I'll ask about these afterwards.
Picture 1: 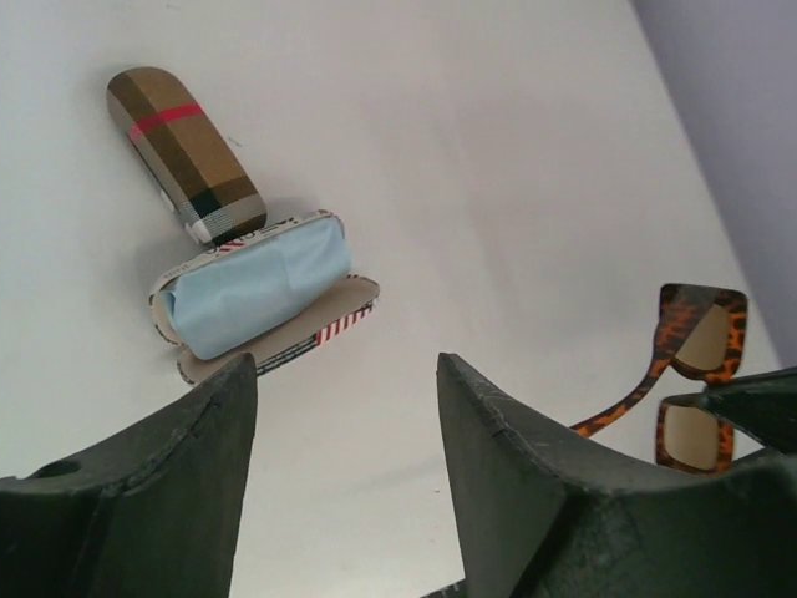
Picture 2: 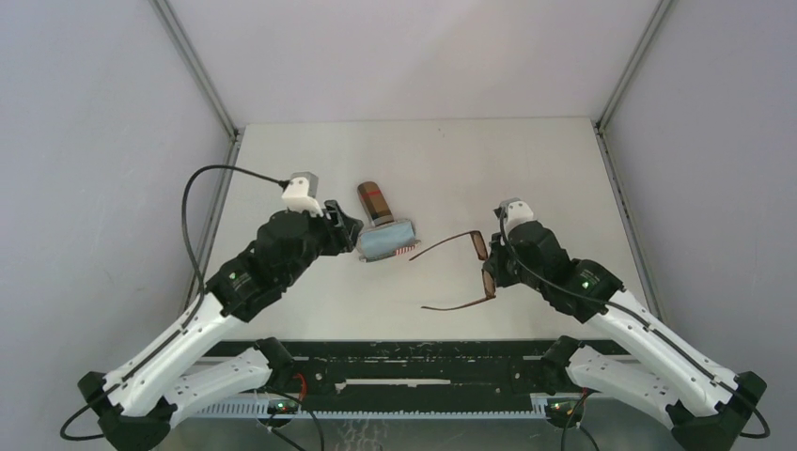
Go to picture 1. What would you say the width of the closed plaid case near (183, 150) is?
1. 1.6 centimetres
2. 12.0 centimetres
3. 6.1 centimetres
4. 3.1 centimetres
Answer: 3
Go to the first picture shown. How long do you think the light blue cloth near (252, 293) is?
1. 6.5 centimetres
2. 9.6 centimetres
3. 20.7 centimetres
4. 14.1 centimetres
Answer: 4
